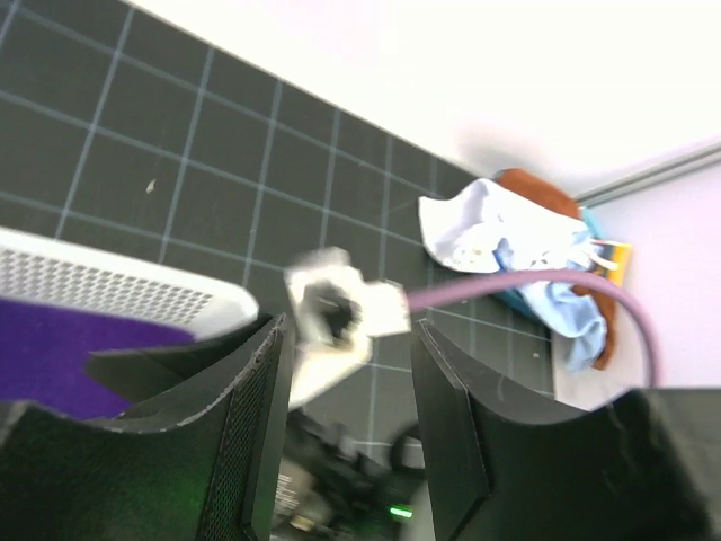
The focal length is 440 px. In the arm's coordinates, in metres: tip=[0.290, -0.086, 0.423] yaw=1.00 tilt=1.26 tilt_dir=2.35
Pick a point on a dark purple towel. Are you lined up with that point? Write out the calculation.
Dark purple towel: pixel (46, 343)
Going straight down, the gripper lands at: (141, 388)
Offset right in the image: about -0.092 m
Offset up in the image: about 0.037 m
Image right, in the arm's axes = (cos(yaw), sin(yaw)) = (cos(1.00), sin(1.00)) = (0.540, 0.841)
Image up, in the arm's axes = (-sin(yaw), cos(yaw)) = (-0.841, 0.540)
Move = offset right * image right + offset up * image up = -0.092 * (0.540, 0.841) + 0.037 * (-0.841, 0.540) = (-0.081, -0.057) m
Goal = tip + move = (0.290, -0.086) + (-0.081, -0.057) = (0.209, -0.143) m
Distance to move = sqrt((-0.081)^2 + (-0.057)^2) = 0.099 m
Lined up (within 0.02 m)? 0.099 >= 0.02, so no
